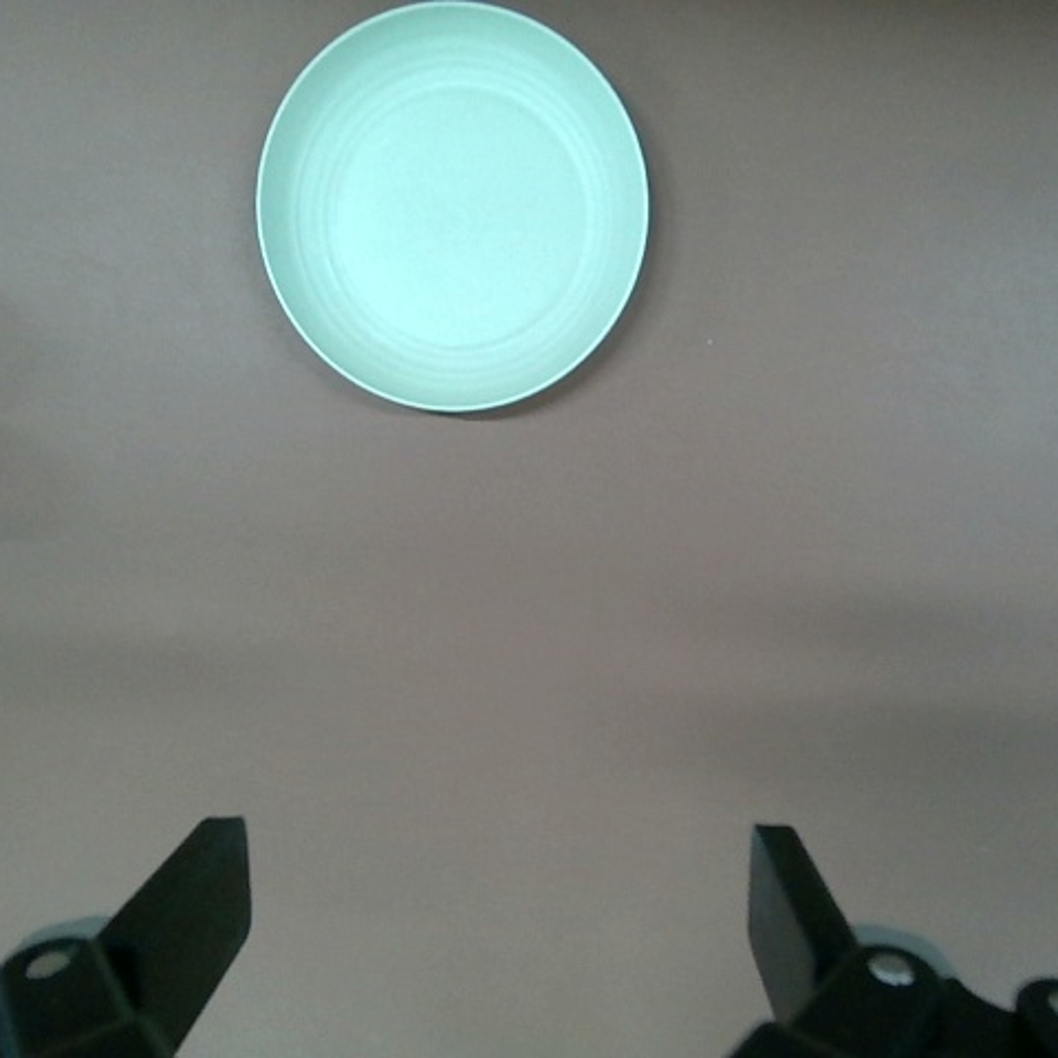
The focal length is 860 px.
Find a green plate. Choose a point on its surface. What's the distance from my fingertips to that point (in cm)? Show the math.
Where the fingertips would meet: at (507, 842), depth ~ 16.4 cm
Green plate: at (455, 203), depth ~ 50.8 cm
Ahead = object depth - fingertip depth = 50.8 - 16.4 = 34.4 cm
Right of the fingertips ~ -5.4 cm
Down from the fingertips ~ -25.6 cm
Total distance = sqrt(ahead**2 + right**2 + down**2) = sqrt(34.4**2 + (-5.4)**2 + (-25.6)**2) = 43.2 cm
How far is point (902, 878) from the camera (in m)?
0.563
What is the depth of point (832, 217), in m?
0.502
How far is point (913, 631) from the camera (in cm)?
53.7
